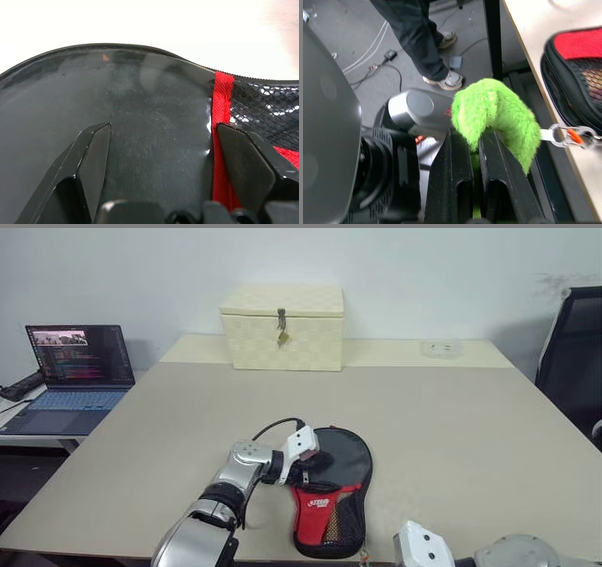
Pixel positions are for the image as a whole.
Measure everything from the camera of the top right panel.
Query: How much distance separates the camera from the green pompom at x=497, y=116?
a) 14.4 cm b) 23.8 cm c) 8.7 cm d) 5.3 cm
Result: c
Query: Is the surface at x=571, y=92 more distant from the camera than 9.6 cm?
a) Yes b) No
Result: a
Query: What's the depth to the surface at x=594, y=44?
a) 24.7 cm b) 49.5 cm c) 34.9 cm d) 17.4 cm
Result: d
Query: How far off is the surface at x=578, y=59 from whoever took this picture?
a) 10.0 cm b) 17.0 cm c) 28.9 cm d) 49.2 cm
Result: b
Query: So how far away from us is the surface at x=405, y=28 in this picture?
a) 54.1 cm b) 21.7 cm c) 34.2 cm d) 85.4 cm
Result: d
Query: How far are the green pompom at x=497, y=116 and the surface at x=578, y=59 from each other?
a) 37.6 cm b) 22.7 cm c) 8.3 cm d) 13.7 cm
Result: d
